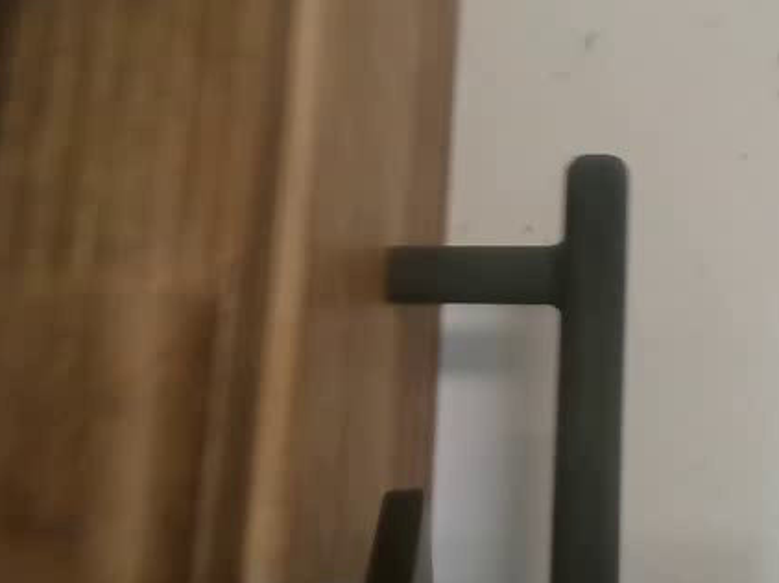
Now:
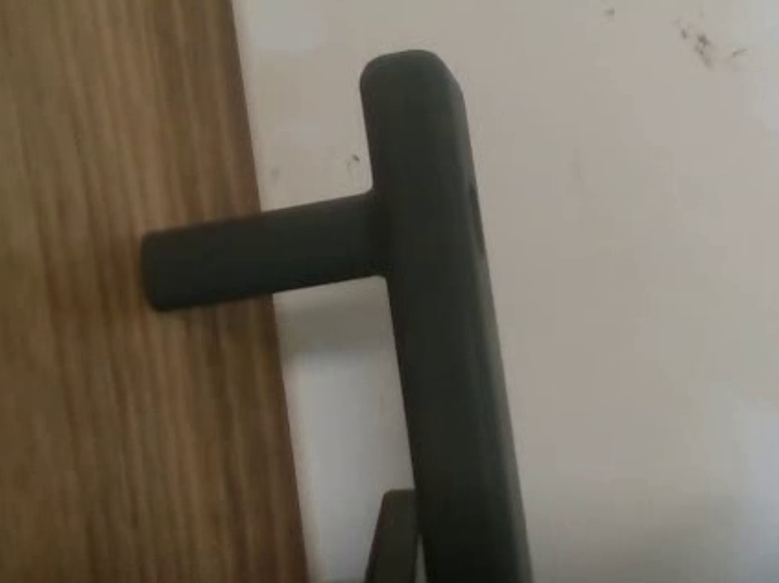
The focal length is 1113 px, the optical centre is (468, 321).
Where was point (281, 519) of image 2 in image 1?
[420, 484]
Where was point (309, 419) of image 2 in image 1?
[450, 416]
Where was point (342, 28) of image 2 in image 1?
[535, 129]
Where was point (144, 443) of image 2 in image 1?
[369, 387]
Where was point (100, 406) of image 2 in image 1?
[354, 350]
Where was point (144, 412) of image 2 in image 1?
[372, 365]
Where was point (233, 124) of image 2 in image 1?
[441, 183]
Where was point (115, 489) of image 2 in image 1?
[352, 410]
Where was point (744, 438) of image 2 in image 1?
out of view
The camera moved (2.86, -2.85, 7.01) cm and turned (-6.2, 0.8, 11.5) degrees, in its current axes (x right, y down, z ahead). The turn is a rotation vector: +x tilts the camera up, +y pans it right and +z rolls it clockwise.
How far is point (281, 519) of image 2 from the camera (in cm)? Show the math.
In image 1: (420, 484)
Lens distortion: small
Without the rotation = (420, 484) rotated by (6.2, -0.8, -11.5) degrees = (426, 371)
Disparity in y = 371 - 519 = -148 px
Pixels from centre = 371 - 321 = 50 px
Depth = (focal length * move down - pixels from centre * move ahead) / disparity = (1113 * (-2.85) - 50 * 7.01) / (-148) = (-3172.05 - 350.5) / (-148) = -3522.55 / (-148) = 23.8 cm
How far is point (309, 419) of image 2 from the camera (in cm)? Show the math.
In image 1: (450, 416)
Lens distortion: small
Without the rotation = (450, 416) rotated by (6.2, -0.8, -11.5) degrees = (442, 299)
Disparity in x = 442 - 309 = 133 px
Pixels from centre = 442 - 468 = -26 px
Depth = (focal length * move right - pixels from centre * move ahead) / disparity = (1113 * 2.86 - (-26) * 7.01) / 133 = (3183.18 - (-182.26)) / 133 = 3365.44 / 133 = 25.3 cm
